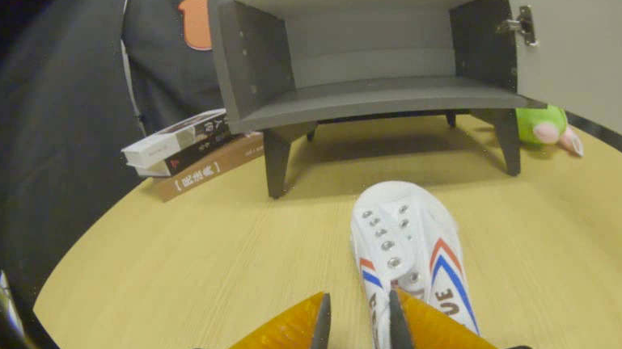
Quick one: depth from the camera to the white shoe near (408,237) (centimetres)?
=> 16.1
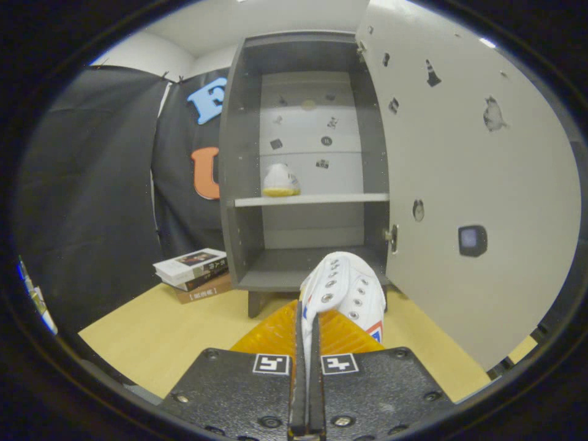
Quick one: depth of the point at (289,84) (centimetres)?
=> 57.3
